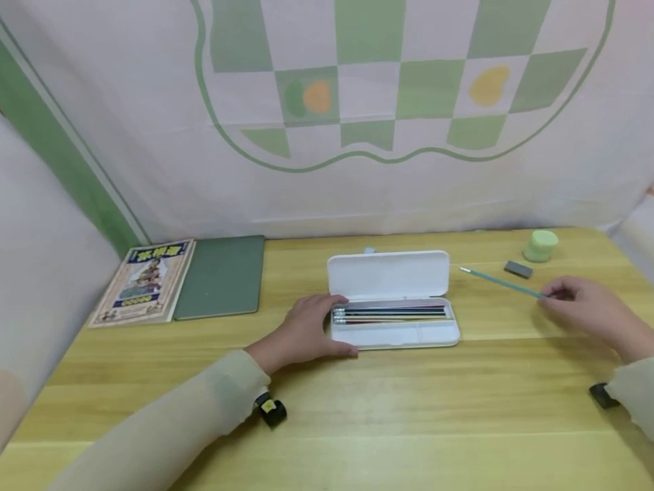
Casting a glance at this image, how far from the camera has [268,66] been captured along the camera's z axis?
16.86 inches

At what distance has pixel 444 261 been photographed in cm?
53.4

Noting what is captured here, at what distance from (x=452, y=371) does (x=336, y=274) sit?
0.784 ft

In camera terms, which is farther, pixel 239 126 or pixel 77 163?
pixel 77 163

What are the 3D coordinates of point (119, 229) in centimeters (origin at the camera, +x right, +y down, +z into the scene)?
(-41.3, -3.6, 66.9)

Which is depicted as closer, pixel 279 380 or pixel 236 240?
pixel 279 380

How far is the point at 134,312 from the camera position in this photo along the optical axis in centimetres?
58.6

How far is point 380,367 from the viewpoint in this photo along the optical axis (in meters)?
0.487

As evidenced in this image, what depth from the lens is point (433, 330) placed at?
20.20 inches

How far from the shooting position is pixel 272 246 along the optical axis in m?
0.703

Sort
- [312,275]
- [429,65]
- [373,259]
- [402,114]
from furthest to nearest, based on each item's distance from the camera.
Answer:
[312,275] → [373,259] → [402,114] → [429,65]

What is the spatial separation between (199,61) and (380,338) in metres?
0.505

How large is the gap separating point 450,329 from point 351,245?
270 mm

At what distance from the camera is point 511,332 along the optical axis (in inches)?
20.07

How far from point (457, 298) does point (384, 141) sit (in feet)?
1.069

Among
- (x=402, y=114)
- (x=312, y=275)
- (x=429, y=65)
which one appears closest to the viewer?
(x=429, y=65)

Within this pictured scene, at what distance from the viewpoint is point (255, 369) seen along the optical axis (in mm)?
409

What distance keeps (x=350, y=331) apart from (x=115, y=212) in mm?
519

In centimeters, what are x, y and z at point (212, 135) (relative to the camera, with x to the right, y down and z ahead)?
(-17.6, -18.7, 51.0)

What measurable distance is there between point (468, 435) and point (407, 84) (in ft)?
1.729

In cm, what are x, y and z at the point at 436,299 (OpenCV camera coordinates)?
(18.9, 10.3, 55.4)

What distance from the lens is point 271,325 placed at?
570 mm
